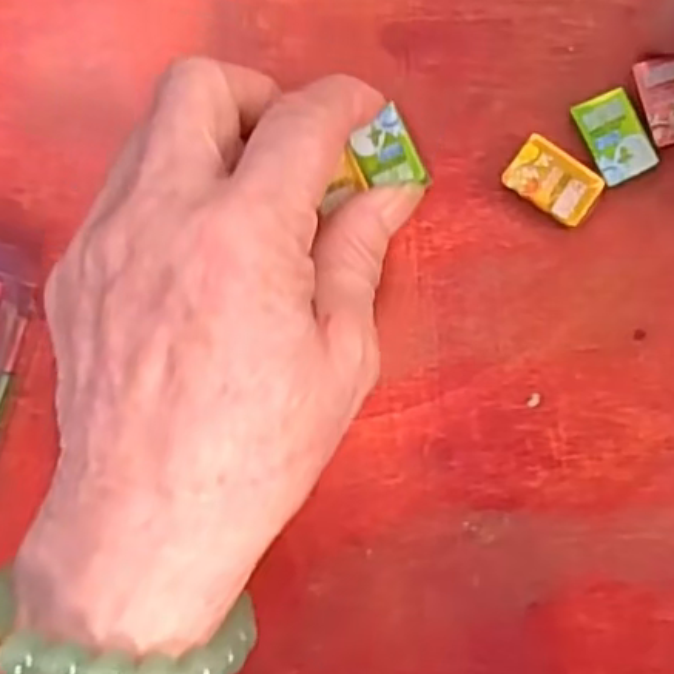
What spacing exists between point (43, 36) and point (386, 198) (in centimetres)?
12.3

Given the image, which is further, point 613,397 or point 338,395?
point 613,397

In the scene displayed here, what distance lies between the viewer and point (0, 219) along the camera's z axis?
285mm

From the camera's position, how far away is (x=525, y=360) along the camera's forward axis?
0.249 metres

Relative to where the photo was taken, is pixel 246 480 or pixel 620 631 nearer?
pixel 246 480

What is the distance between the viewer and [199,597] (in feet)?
0.675

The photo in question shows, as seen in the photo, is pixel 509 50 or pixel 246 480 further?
pixel 509 50

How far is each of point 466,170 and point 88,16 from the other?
0.127m

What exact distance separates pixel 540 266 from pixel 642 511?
76mm

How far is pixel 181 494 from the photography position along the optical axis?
0.198 metres

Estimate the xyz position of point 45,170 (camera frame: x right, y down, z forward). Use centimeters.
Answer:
(-8.8, -5.2, 28.1)

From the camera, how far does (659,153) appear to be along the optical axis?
0.234 meters

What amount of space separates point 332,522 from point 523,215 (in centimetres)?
10.6

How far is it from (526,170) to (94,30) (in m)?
0.140

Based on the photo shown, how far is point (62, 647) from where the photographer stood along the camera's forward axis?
0.201 m

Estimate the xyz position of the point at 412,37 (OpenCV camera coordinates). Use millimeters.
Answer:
(23, -90, 257)

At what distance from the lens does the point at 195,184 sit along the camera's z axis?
0.675 ft

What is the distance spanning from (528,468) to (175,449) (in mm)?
105

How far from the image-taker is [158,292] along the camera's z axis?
19.9 centimetres

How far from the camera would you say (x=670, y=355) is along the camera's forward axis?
0.790 ft

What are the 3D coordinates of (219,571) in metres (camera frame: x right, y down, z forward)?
(-0.025, 0.052, 0.205)
